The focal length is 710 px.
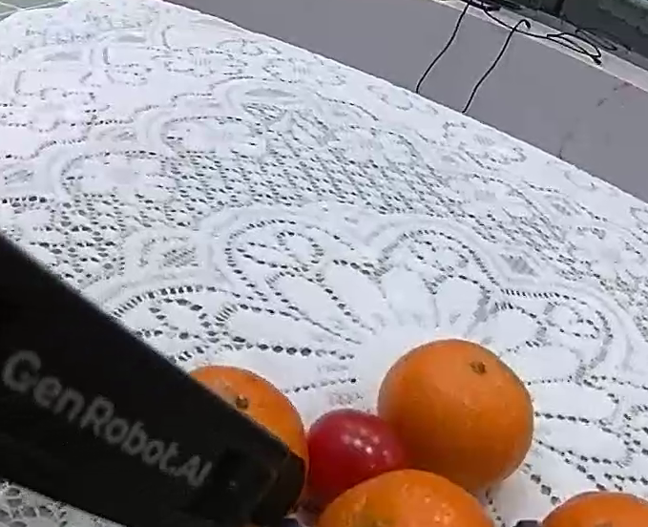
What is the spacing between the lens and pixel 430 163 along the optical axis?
1.387 ft

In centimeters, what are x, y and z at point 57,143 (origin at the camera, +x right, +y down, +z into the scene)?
(-13.7, -6.4, 34.9)

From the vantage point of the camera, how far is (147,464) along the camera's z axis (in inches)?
3.01

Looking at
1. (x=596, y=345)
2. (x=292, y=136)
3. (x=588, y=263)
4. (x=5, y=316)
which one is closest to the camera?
(x=5, y=316)

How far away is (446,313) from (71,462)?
0.23 meters

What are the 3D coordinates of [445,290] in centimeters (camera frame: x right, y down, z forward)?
(5.2, 1.1, 30.4)

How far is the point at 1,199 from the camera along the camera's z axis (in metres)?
0.29

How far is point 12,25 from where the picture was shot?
19.97 inches

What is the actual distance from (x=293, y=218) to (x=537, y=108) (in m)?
1.28

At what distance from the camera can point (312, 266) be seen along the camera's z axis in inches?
11.80

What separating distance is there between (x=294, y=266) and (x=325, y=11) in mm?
1490

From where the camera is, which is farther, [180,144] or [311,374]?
[180,144]

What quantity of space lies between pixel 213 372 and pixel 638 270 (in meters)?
0.28

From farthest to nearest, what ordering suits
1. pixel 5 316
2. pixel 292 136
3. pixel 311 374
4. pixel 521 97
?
pixel 521 97 → pixel 292 136 → pixel 311 374 → pixel 5 316

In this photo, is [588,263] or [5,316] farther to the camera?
[588,263]

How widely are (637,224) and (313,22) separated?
1399mm

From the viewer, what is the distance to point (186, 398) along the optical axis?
0.08m

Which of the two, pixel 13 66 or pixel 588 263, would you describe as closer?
pixel 588 263

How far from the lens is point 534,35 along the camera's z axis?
1.46m

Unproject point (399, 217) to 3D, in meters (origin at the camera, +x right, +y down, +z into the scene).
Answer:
(0.037, -0.023, 0.355)

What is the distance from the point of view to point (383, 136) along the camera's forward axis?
17.44 inches

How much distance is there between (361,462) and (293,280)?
0.12 m

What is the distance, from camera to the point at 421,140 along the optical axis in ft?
1.48
